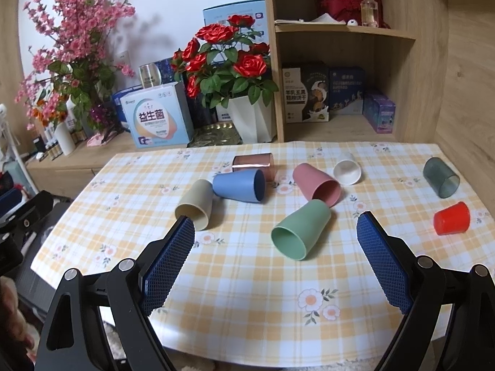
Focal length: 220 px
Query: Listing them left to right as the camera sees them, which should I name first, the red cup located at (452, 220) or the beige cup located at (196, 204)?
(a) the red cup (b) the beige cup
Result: b
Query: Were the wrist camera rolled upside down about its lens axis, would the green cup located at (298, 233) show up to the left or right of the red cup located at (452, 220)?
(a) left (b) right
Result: b
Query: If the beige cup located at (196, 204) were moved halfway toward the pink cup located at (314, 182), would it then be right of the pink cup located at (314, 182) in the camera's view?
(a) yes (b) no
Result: b
